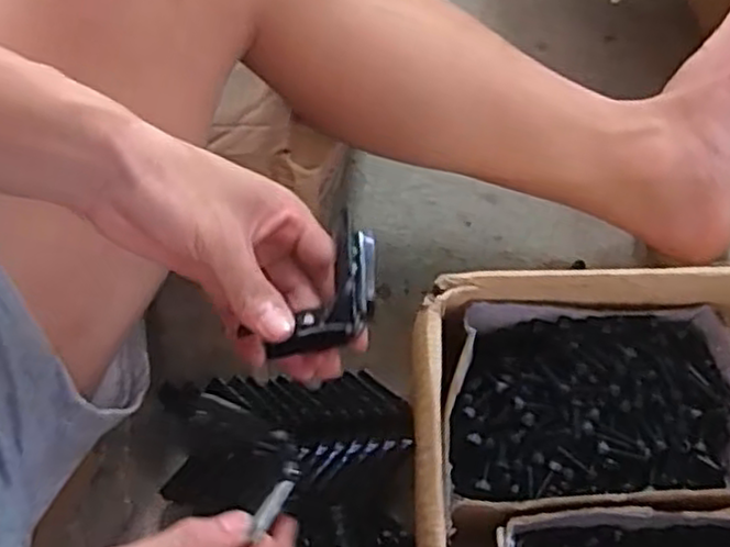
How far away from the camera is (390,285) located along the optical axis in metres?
0.624

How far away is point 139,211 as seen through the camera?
384 mm

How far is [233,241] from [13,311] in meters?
0.163

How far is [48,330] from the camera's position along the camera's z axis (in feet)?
1.547

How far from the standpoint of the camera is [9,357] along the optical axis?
0.457m

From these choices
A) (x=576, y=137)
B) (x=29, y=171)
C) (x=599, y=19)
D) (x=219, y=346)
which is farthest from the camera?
(x=599, y=19)

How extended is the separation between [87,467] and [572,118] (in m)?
0.428

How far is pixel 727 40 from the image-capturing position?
21.58 inches

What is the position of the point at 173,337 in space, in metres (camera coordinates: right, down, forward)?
(-0.149, 0.052, 0.610)

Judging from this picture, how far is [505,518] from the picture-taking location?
1.460 ft

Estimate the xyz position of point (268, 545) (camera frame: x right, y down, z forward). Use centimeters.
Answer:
(-4.5, 12.8, 35.4)

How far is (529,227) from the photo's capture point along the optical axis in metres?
0.645

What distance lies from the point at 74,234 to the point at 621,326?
34.3cm

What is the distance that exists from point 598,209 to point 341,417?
241mm

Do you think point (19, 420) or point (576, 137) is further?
point (576, 137)

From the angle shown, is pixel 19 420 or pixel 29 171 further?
pixel 19 420

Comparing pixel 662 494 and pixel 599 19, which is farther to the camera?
pixel 599 19

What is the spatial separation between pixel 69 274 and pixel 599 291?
32.5 centimetres

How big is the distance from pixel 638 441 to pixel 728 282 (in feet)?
0.382

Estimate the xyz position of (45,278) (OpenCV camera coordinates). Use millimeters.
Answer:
(-186, 5, 461)

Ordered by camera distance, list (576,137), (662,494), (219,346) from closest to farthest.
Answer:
(662,494) → (576,137) → (219,346)

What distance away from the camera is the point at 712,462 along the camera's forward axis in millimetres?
487

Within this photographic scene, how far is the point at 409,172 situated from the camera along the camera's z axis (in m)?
0.669
